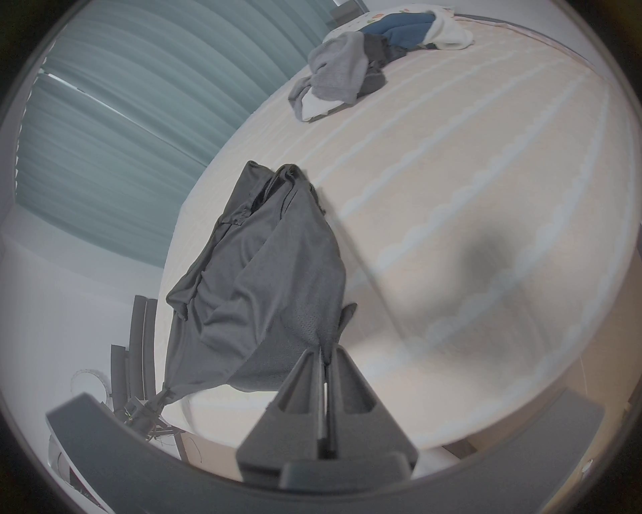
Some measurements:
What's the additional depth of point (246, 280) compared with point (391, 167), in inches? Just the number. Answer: 1.5
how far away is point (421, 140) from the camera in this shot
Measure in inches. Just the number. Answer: 6.2
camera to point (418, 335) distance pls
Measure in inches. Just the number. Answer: 4.5
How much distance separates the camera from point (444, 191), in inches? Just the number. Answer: 5.2
